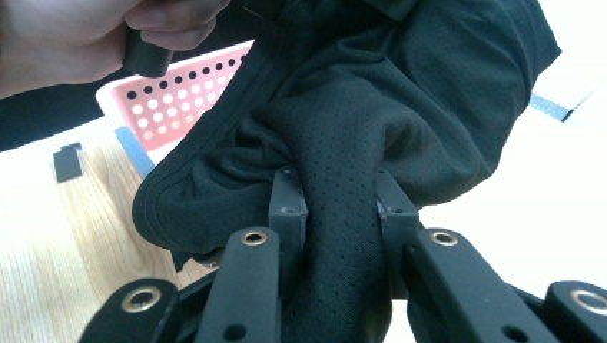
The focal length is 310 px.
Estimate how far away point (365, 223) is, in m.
0.075
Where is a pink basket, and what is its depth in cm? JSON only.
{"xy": [156, 106], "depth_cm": 30.4}
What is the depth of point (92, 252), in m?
0.248
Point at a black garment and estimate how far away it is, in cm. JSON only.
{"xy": [414, 93], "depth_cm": 11.9}
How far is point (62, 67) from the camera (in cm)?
13.0
